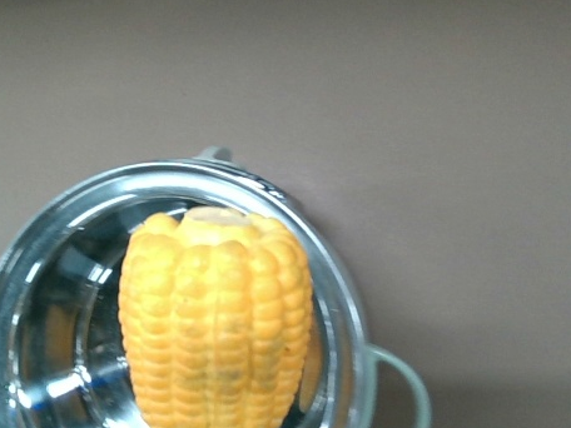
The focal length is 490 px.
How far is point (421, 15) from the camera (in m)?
0.390
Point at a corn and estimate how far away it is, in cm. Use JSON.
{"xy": [214, 287], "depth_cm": 11.7}
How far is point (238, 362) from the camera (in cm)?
12.0
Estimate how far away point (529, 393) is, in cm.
35.7
